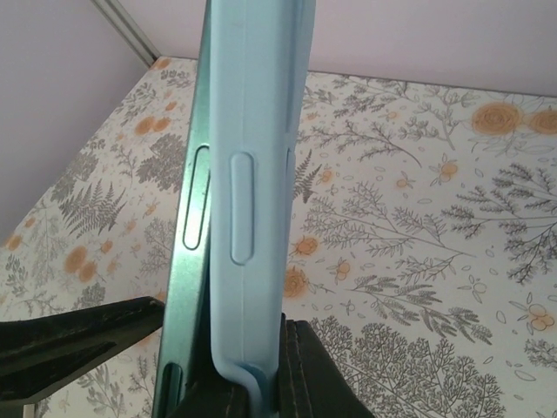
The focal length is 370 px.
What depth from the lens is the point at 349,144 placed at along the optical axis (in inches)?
16.04

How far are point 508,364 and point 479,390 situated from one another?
0.026 meters

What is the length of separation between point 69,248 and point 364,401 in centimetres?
44.7

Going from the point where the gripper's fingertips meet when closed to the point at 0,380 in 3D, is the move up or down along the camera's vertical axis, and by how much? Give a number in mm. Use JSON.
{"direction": "down", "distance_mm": 18}

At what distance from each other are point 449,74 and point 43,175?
2.218 ft

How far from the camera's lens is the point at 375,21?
382mm

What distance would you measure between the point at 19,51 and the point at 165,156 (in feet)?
1.047

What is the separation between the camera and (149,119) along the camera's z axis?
61.1 centimetres

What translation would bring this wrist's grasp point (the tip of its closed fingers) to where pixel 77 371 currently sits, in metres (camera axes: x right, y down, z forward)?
(-0.066, 0.020, 0.027)

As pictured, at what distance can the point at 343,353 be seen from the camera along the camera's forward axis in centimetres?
29.9

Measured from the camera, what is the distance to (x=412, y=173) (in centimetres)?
35.7

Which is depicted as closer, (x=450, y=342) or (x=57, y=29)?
(x=450, y=342)

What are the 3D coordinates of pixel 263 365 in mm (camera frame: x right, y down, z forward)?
(-3, 26, 62)

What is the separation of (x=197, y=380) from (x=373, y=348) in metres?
0.256

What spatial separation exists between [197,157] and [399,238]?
0.955 feet

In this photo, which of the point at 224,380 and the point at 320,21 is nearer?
the point at 224,380

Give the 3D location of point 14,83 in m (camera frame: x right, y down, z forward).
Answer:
(-0.437, -0.208, 0.595)

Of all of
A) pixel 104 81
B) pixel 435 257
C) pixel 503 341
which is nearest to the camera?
pixel 503 341

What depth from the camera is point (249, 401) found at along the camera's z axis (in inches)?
2.55

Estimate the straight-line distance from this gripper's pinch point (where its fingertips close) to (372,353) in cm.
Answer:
22.3

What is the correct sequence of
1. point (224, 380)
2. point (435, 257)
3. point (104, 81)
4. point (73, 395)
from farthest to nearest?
point (104, 81), point (73, 395), point (435, 257), point (224, 380)

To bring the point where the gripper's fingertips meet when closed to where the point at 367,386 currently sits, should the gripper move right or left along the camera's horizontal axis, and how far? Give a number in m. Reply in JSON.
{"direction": "right", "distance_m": 0.069}

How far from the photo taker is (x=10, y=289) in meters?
0.532

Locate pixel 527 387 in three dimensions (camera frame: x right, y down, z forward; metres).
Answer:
(0.159, 0.114, 0.243)

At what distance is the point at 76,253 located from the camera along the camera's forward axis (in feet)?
1.668

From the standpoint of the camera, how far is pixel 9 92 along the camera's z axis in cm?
59.5

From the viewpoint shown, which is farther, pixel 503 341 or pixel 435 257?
pixel 435 257
